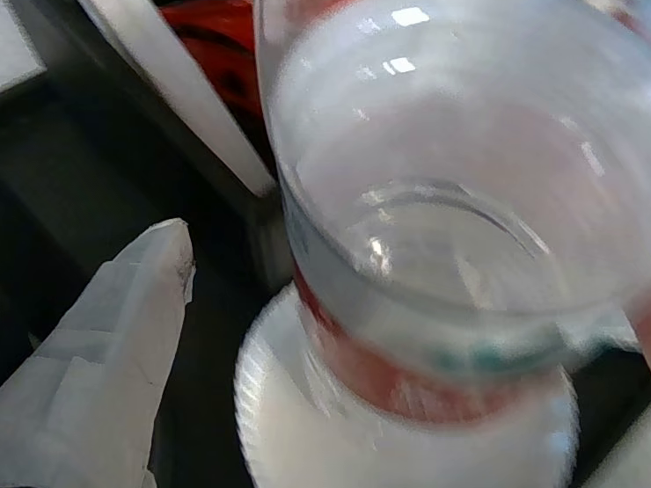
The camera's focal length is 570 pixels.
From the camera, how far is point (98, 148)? ~221 millimetres.
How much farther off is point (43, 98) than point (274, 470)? ~83 millimetres.
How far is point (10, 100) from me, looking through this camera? ~243 millimetres.
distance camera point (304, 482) ~158 millimetres.
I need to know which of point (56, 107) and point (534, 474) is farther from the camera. Point (56, 107).
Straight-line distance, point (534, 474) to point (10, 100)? ~242 millimetres.
